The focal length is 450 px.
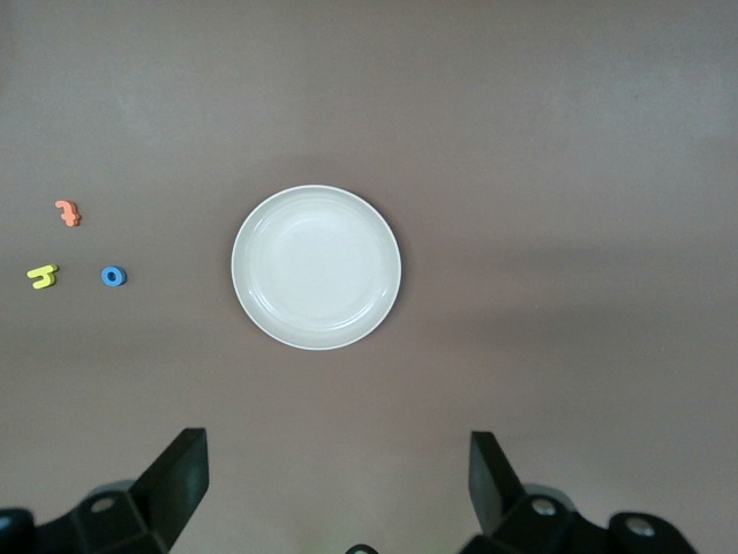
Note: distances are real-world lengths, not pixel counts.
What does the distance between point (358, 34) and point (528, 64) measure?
19.1 cm

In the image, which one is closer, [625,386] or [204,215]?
[204,215]

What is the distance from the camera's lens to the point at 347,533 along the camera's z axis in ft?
2.12

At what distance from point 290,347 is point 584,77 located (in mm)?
471

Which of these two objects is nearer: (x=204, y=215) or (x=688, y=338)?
(x=204, y=215)

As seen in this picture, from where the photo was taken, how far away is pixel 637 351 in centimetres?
57.5

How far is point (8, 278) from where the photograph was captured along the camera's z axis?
1.806 ft

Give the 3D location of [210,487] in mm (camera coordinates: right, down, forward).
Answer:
(-229, 296, 628)

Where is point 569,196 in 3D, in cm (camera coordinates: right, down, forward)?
(23.4, -9.7, 52.7)

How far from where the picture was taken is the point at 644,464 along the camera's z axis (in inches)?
24.27

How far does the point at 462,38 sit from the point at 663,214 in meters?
0.32

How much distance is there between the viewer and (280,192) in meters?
0.50

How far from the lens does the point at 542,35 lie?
1.586 ft

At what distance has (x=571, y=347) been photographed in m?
0.57

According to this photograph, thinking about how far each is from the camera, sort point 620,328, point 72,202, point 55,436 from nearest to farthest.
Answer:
point 72,202 < point 620,328 < point 55,436

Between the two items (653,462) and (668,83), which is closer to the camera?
(668,83)

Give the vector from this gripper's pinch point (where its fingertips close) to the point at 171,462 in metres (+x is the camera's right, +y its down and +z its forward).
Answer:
(-0.046, -0.008, -0.039)

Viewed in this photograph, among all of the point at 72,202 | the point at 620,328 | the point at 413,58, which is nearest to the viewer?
the point at 413,58

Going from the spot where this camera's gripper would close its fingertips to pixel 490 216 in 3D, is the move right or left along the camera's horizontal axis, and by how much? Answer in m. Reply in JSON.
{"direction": "right", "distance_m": 0.152}

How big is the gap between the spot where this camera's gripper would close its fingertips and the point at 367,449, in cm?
48.0

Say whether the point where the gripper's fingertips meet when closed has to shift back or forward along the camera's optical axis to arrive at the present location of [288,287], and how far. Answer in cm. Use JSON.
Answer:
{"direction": "forward", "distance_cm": 38.6}

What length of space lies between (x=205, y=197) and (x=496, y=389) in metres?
0.44

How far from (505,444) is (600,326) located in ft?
0.67

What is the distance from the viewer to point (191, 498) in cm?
13.7

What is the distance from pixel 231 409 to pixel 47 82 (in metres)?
0.44

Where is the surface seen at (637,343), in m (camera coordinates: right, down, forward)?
(0.343, 0.083, 0.572)

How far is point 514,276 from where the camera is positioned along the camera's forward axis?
55.1 cm
